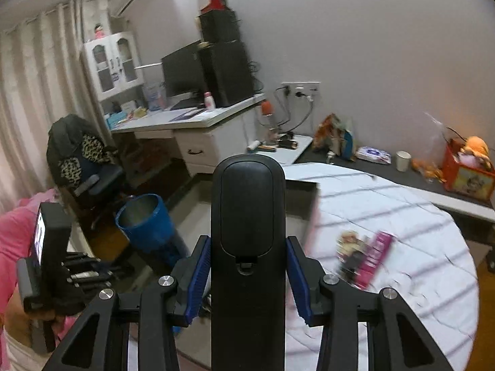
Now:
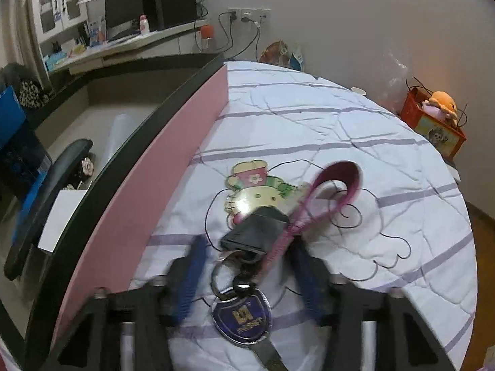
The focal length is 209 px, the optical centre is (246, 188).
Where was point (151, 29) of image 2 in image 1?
[216, 106]
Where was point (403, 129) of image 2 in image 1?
[434, 215]
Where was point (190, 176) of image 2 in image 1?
hidden
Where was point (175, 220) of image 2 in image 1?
hidden
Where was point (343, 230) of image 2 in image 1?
hidden
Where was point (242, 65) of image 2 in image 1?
[319, 169]
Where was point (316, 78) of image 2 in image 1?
[374, 179]
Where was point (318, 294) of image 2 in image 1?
on the gripper
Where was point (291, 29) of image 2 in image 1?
[340, 101]
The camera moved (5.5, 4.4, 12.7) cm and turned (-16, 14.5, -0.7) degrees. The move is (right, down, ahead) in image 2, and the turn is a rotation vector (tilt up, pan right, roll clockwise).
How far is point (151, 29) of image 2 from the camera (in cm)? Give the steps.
In image 1: (216, 106)
Lens distortion: too large to triangulate
Depth by eye ≈ 69.8 cm
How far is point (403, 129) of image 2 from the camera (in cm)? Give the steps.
In image 1: (434, 215)
Lens distortion: too large to triangulate
Depth by eye ≈ 19.5 cm
